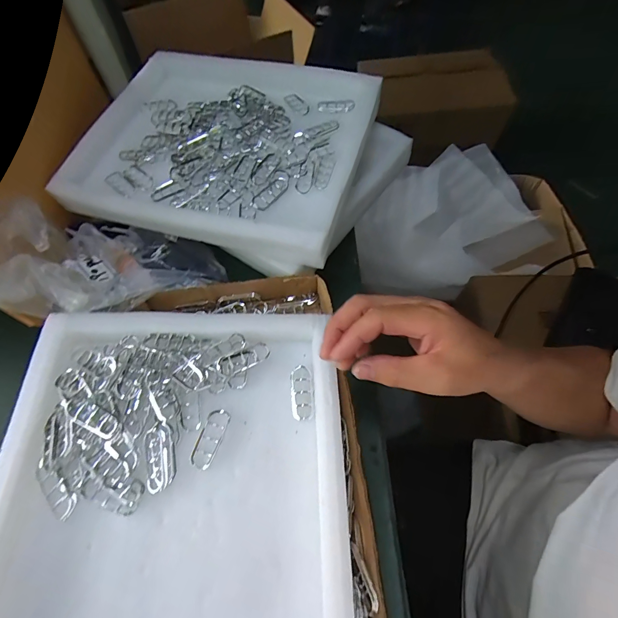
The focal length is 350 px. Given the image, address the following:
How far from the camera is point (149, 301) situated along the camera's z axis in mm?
412

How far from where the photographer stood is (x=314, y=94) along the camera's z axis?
1.557 feet

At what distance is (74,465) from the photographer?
301 millimetres

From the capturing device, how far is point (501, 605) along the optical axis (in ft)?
1.131

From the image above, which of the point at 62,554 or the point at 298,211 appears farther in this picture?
the point at 298,211

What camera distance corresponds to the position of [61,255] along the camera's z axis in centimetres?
42.7

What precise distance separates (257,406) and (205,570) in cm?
13.3

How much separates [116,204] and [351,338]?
338 mm

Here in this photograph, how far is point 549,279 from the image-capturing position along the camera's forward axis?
0.684m

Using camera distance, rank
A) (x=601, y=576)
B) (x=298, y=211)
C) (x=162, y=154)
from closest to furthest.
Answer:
(x=601, y=576)
(x=298, y=211)
(x=162, y=154)

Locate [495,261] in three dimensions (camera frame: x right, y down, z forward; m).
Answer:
(0.470, -0.120, 0.892)

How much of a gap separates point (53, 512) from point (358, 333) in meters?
0.288

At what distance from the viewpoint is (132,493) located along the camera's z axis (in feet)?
0.978

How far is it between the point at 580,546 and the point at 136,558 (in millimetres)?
358

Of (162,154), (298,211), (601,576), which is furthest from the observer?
(162,154)

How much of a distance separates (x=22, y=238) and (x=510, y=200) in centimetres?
105.5

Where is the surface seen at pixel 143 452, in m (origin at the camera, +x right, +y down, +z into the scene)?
(-0.144, 0.125, 0.309)

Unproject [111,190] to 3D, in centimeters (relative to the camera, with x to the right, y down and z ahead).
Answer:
(-24.3, -14.7, 43.7)

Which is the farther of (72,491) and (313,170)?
(313,170)

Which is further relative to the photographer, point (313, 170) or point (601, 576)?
point (313, 170)

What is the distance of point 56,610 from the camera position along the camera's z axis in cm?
26.5

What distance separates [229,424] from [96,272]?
0.242 meters

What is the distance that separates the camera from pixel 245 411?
1.108 feet
